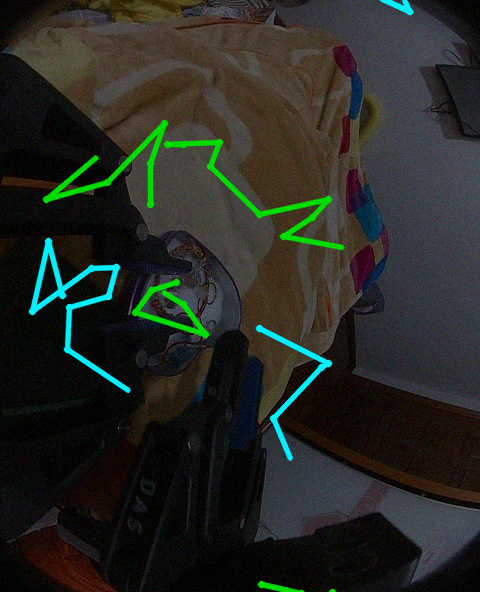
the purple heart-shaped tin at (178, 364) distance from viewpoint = 6.1 inches.
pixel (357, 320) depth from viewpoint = 65.9 inches.
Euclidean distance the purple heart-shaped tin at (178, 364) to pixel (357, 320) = 71.4 inches.
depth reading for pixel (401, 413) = 51.9 inches.
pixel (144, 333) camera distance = 3.3 inches.
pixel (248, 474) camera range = 4.0 inches.
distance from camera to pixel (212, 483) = 2.5 inches.
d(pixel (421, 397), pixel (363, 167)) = 73.1 inches.
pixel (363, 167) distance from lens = 21.6 inches.
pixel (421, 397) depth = 52.0 inches.
